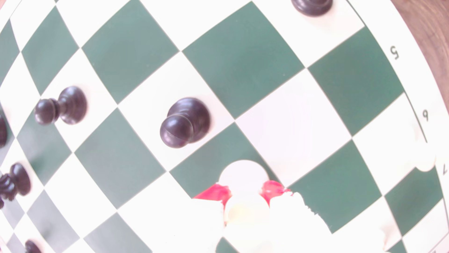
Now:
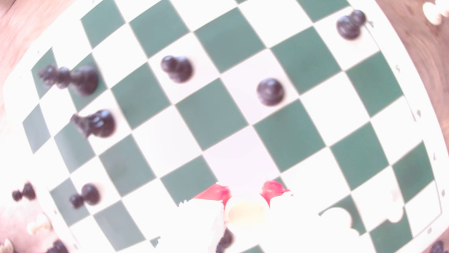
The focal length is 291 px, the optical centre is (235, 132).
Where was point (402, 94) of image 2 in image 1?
[402, 91]
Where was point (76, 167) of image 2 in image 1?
[15, 223]
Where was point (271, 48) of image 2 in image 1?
[185, 50]
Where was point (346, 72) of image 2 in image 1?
[310, 68]
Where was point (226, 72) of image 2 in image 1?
[125, 98]
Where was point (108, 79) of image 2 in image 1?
[14, 126]
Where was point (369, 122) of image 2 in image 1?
[351, 142]
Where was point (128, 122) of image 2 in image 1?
[39, 177]
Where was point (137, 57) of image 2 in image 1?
[31, 94]
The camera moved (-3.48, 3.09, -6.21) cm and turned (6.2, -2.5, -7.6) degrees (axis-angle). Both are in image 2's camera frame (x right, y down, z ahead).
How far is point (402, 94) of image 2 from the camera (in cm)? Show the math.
Same point in image 1: (402, 91)
Lens distortion: too large to triangulate
Depth by eye ≈ 17.3 cm
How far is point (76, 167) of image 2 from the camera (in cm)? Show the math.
Same point in image 1: (15, 223)
Lens distortion: too large to triangulate
Depth by eye ≈ 19.4 cm
